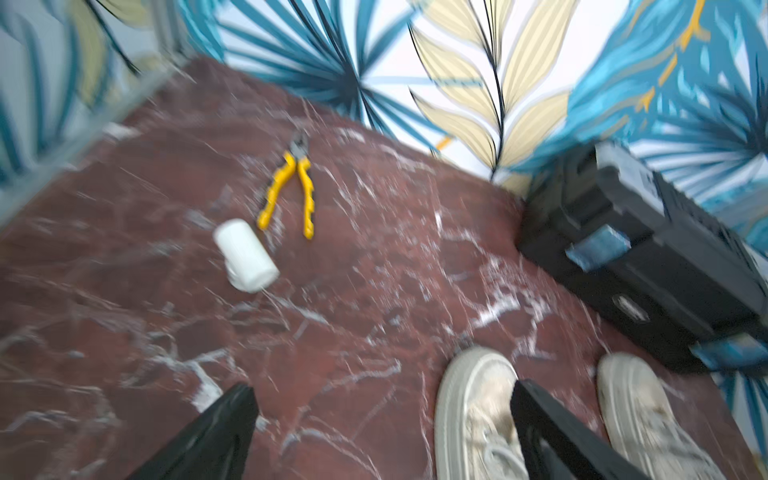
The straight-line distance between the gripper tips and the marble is twenty-seven centimetres.
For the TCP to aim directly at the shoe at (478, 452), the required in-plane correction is nine centimetres to the right and twenty centimetres down.
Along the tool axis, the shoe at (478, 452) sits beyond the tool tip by eight centimetres.
